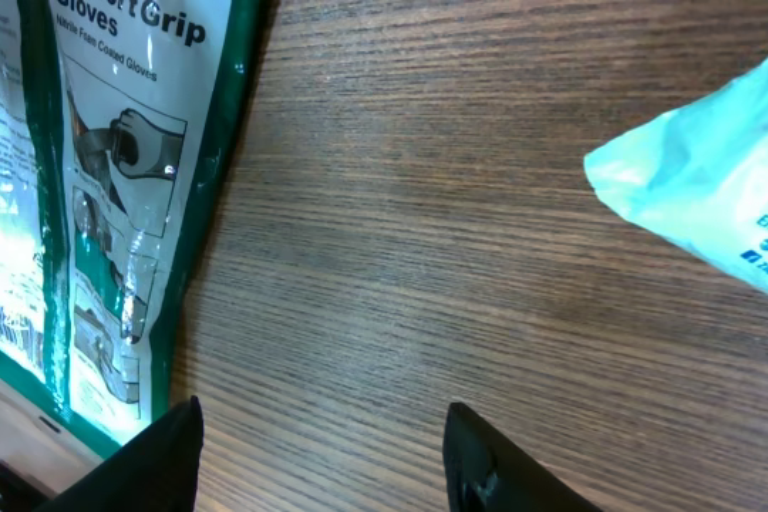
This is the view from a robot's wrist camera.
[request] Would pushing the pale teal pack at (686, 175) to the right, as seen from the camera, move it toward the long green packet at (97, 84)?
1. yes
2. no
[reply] 2
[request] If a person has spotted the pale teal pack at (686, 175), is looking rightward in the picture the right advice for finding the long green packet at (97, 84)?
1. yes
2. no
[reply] 2
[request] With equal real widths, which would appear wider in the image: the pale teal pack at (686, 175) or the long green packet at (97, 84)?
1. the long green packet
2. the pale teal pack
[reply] 2
